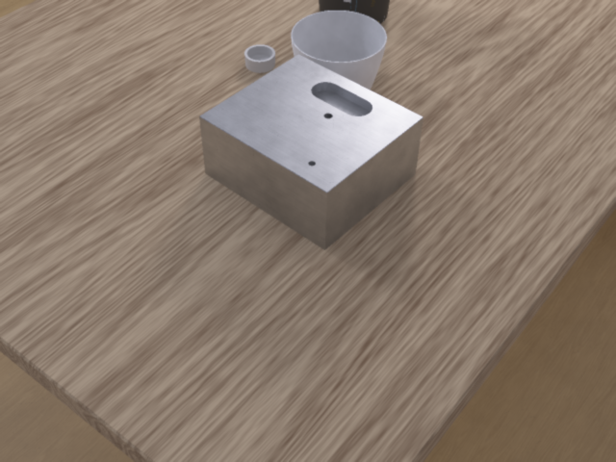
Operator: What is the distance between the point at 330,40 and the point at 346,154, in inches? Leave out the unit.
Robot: 10.8
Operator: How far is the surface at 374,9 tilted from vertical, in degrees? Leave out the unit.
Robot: 4
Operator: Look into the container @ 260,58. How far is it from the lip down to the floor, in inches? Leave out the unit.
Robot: 0.5
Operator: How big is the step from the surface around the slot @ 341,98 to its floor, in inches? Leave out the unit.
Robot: 0.4
